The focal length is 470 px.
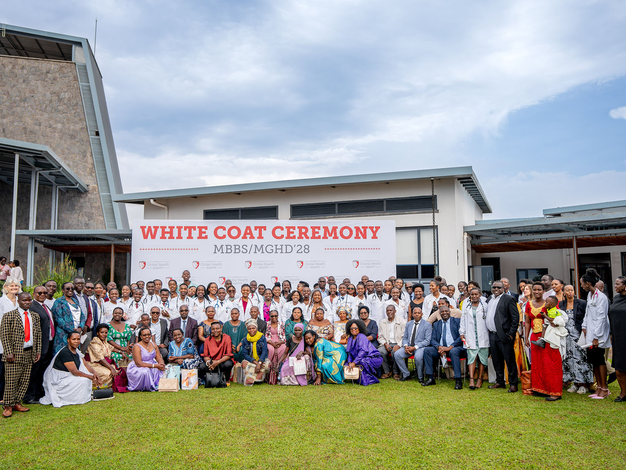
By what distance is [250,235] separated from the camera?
11814mm

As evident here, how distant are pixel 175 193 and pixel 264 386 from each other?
29.3ft

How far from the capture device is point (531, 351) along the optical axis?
674 cm

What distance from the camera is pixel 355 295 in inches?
381

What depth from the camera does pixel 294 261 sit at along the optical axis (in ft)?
38.2

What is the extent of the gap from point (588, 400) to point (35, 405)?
7.64 meters

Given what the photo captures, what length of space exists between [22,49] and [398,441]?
29057 mm

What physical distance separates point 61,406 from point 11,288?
1.73 metres

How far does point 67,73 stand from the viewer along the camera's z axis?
2264cm

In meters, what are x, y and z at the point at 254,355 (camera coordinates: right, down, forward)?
(-0.99, 2.06, 7.96)

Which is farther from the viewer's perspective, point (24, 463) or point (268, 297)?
point (268, 297)

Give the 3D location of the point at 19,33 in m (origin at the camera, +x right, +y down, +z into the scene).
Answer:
(-14.62, -10.01, 23.34)

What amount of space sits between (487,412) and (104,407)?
16.4 ft

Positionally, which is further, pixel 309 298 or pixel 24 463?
pixel 309 298

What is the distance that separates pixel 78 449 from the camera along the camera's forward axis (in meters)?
4.63

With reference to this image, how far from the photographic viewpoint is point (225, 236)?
38.9 feet

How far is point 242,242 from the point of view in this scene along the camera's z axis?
11.8 metres

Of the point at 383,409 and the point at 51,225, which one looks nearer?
the point at 383,409

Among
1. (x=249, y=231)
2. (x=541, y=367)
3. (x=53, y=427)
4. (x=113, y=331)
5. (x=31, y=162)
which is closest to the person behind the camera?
(x=53, y=427)

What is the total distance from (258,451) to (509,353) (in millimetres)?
4285

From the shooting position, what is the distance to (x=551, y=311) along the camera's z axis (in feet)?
21.2

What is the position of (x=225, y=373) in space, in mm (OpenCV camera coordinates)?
(-1485, 2368, 7961)

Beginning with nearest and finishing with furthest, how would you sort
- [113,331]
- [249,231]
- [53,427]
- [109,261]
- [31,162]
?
[53,427] < [113,331] < [249,231] < [31,162] < [109,261]
